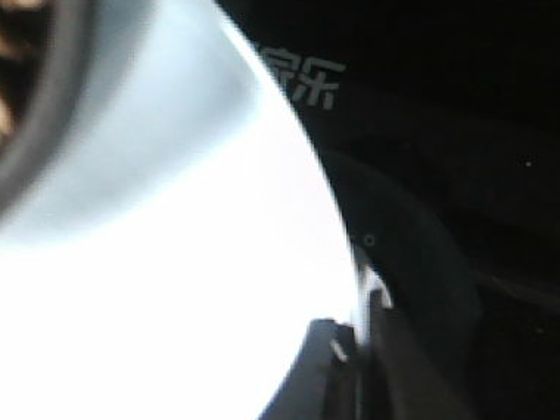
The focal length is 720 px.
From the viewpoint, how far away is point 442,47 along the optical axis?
20.8 cm

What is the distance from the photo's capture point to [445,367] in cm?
19.2

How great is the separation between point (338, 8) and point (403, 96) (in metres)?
0.036

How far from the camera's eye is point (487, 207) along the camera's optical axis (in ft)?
0.643

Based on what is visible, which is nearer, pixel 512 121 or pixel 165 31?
pixel 165 31

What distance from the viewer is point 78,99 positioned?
0.146 metres

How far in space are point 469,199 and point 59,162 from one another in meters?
0.107

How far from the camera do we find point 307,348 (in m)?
0.101

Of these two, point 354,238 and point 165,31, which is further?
point 354,238

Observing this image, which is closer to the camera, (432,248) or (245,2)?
(432,248)

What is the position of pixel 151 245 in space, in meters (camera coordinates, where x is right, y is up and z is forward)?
(-0.026, -0.007, 0.151)

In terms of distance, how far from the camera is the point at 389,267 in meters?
0.200

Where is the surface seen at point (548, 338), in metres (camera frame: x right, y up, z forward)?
(0.070, -0.033, 0.185)

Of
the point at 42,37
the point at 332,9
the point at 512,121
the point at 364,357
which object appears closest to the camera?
the point at 364,357

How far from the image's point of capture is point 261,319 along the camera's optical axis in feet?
0.462

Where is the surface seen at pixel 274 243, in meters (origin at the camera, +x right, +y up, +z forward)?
(-0.001, -0.006, 0.138)

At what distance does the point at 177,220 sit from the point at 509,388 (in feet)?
0.325

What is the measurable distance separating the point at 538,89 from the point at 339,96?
0.189ft

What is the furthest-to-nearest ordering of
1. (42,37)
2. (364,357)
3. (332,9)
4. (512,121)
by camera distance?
(332,9) → (512,121) → (42,37) → (364,357)

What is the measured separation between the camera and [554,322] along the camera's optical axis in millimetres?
185

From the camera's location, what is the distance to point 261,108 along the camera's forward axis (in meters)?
0.135

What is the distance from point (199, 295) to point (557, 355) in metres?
0.097

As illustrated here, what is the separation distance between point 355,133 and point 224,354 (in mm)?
90
